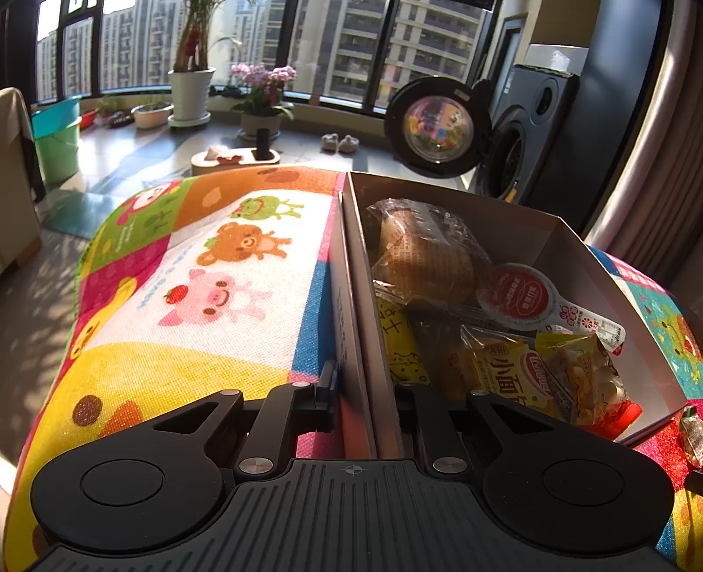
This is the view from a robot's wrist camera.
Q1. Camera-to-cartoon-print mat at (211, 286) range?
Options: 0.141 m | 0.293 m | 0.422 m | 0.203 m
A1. 0.203 m

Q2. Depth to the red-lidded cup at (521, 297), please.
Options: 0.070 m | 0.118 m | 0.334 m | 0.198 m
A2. 0.198 m

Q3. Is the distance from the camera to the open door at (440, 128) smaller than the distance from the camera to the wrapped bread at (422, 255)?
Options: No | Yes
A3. No

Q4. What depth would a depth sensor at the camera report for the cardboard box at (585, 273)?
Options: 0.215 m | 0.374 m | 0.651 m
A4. 0.215 m

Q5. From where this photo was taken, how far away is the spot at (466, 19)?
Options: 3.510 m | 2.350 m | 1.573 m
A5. 1.573 m

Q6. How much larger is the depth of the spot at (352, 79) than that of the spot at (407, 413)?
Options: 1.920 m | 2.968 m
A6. 1.920 m

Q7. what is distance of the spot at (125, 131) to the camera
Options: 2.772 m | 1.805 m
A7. 1.805 m

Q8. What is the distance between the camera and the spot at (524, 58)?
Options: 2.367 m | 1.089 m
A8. 1.089 m

